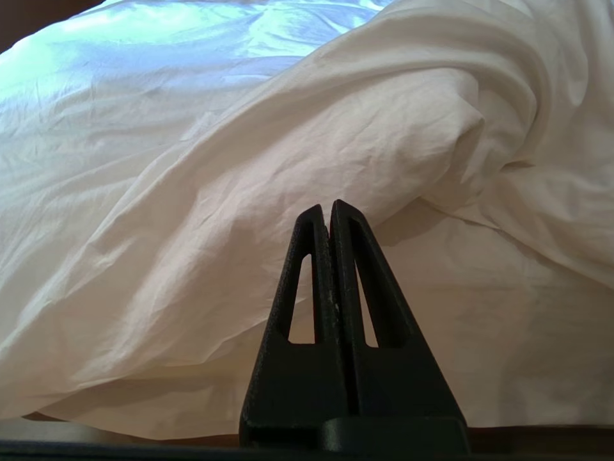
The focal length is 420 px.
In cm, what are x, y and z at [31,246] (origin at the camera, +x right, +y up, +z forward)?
(-22.1, -1.3, 32.6)

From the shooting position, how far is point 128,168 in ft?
1.212

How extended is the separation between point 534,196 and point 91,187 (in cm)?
38.6

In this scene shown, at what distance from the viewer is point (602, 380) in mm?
468

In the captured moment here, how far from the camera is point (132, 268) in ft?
0.920

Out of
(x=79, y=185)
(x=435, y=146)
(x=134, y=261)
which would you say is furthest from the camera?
(x=79, y=185)

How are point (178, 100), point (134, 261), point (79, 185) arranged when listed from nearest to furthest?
point (134, 261) → point (79, 185) → point (178, 100)

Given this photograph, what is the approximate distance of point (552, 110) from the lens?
1.121ft

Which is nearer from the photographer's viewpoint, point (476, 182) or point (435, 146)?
point (435, 146)

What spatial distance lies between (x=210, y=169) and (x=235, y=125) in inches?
1.23

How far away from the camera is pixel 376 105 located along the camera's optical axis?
0.243m

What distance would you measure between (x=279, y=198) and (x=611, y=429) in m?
0.525

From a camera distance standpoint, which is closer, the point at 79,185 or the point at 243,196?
the point at 243,196

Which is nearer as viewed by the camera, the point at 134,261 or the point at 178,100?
the point at 134,261

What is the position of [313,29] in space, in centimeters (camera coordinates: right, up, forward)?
(1.0, 34.8, 73.5)

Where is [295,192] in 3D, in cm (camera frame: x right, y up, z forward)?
(-0.7, 2.2, 24.0)

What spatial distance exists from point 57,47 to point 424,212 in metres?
0.560

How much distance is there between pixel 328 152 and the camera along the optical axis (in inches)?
9.44

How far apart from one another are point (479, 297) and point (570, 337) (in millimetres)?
116

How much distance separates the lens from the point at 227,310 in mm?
277

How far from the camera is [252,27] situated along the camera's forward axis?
735 millimetres

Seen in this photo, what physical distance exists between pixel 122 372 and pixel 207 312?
7.4 centimetres

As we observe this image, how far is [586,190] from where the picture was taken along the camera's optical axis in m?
0.370
